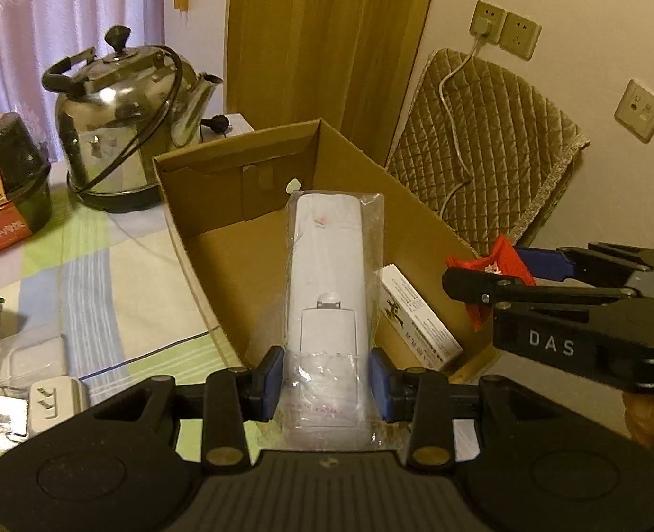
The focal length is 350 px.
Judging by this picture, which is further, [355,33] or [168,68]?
[355,33]

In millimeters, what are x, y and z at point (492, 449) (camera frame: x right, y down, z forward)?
(33, 36, 57)

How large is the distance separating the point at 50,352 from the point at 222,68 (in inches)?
23.02

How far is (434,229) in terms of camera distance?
32.0 centimetres

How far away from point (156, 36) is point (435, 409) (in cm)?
152.0

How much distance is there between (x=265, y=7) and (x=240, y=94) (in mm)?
190

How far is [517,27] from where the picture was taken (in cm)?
53.2

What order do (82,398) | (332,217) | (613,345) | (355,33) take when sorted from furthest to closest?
(355,33) → (82,398) → (332,217) → (613,345)

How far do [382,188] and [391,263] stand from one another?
8.8cm

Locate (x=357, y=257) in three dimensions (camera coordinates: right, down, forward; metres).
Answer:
(0.016, -0.004, 0.180)

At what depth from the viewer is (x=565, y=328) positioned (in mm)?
100

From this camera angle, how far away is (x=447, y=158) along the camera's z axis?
761 mm

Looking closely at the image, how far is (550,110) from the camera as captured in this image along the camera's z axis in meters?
0.517

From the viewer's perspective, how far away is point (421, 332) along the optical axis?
33.9 centimetres

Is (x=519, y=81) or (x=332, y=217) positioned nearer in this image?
(x=332, y=217)

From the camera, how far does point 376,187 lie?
374 millimetres

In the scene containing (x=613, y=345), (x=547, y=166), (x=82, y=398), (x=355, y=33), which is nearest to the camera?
(x=613, y=345)

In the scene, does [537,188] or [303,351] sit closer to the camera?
[303,351]

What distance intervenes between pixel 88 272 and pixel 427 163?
2.452ft

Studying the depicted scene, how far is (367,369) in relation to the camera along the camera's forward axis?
144 mm

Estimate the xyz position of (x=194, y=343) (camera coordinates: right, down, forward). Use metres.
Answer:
(-0.137, 0.079, 0.343)

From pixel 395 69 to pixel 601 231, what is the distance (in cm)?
63.1

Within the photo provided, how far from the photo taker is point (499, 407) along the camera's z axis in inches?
2.95
